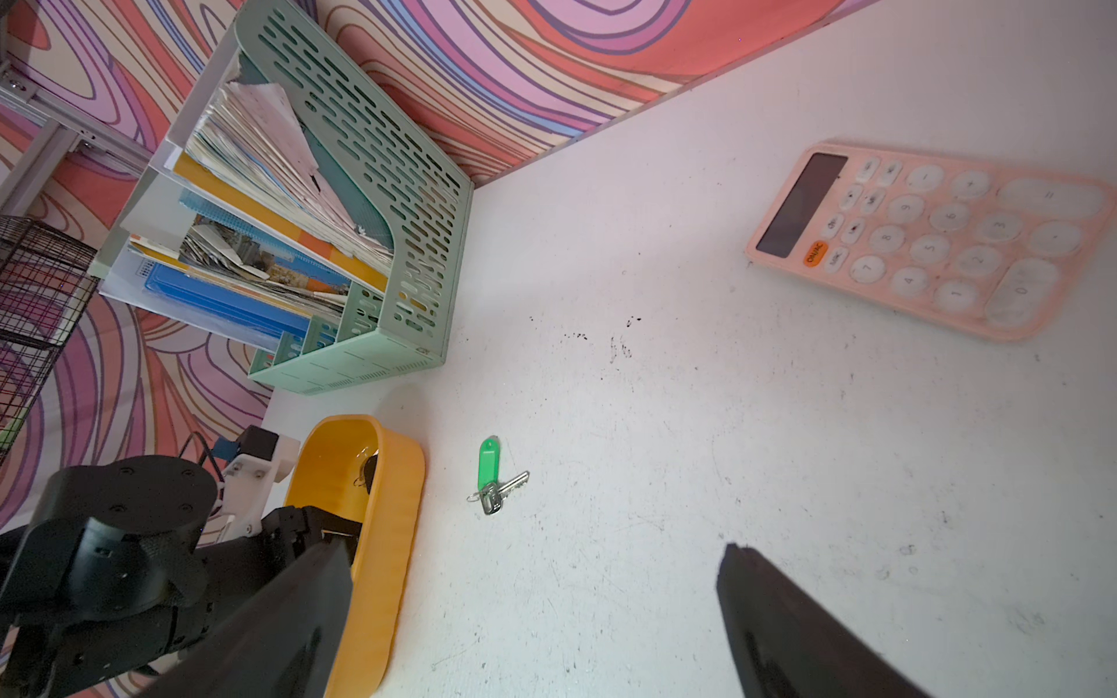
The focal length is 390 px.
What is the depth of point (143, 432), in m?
0.634
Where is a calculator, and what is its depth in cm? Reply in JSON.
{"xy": [960, 241], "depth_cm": 21.0}
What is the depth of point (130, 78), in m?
0.531
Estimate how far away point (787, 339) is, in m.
0.255
